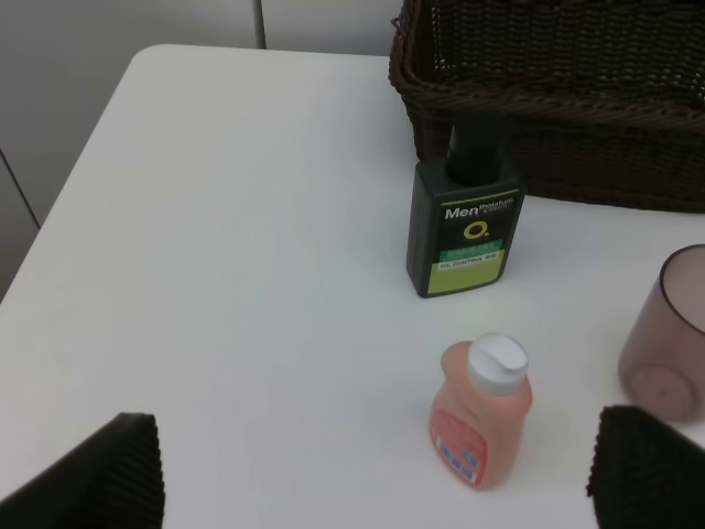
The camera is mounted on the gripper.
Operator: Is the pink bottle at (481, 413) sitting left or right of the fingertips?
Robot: Right.
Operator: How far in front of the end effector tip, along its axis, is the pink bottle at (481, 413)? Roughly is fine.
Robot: 214 mm.
